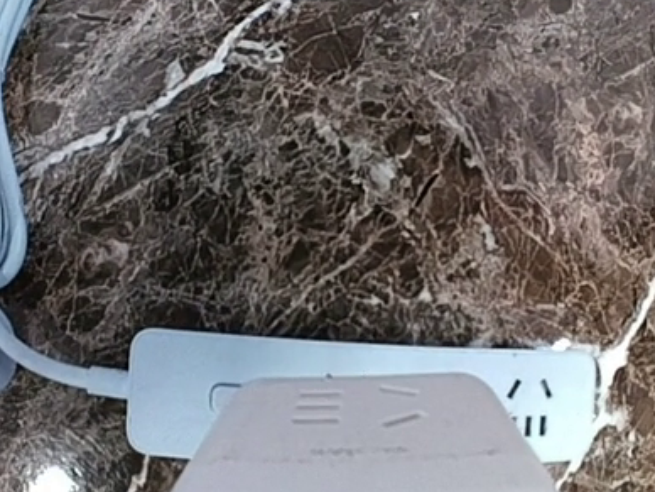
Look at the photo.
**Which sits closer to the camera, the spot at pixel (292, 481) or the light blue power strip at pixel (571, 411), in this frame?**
the spot at pixel (292, 481)

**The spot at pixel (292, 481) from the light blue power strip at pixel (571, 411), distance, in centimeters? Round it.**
about 17 cm

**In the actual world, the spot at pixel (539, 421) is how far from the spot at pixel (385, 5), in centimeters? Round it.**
about 19 cm

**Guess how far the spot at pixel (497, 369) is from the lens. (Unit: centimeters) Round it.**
about 20 cm

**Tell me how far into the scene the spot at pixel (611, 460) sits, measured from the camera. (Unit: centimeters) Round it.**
about 23 cm

